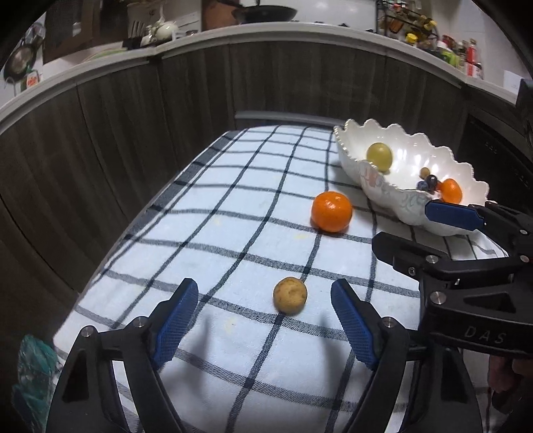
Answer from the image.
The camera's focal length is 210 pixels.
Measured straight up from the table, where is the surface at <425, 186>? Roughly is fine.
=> It's 1 inch up.
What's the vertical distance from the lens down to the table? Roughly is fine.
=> The camera is at 6 inches.
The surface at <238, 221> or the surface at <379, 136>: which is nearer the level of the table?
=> The surface at <238, 221> is lower.
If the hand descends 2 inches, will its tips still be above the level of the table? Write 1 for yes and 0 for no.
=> 0
